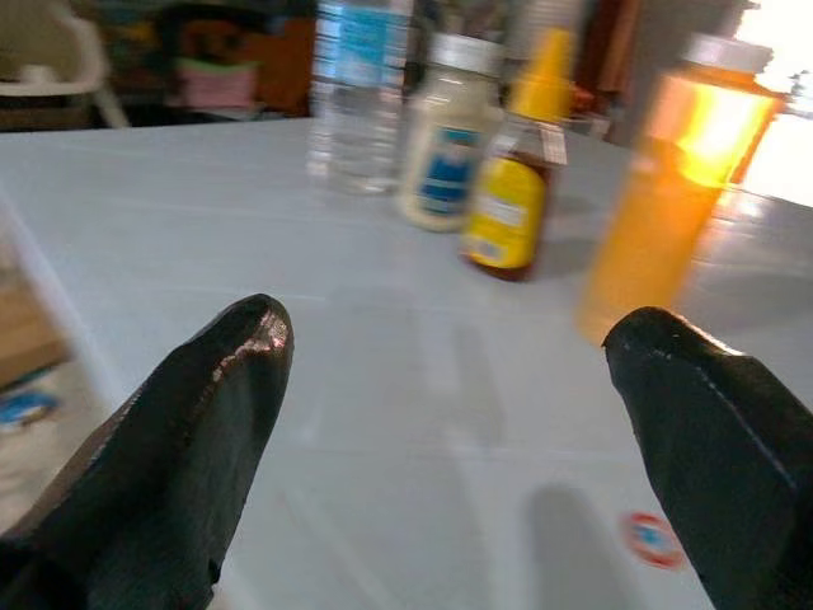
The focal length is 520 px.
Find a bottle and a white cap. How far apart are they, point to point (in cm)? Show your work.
Bottle: at (455, 113), depth ≈ 38.4 cm
White cap: at (455, 51), depth ≈ 36.8 cm
Gap in the image plane ≈ 3.9 cm
Depth gap = 38.4 − 36.8 = 1.6 cm
Total distance = √(gap in the image plane² + depth gap²) = √(3.9² + 1.6²) = 4.2 cm
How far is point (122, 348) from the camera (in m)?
0.256
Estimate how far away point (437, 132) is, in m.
0.393
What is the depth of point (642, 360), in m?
0.089
